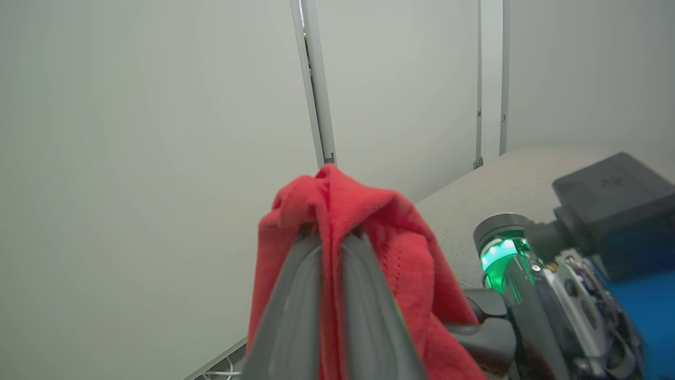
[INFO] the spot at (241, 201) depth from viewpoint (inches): 25.8
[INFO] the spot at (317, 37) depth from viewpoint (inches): 28.2
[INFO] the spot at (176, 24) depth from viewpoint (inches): 20.0
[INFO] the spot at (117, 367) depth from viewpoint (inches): 20.8
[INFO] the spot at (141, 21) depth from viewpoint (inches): 18.5
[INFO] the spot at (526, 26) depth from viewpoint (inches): 40.0
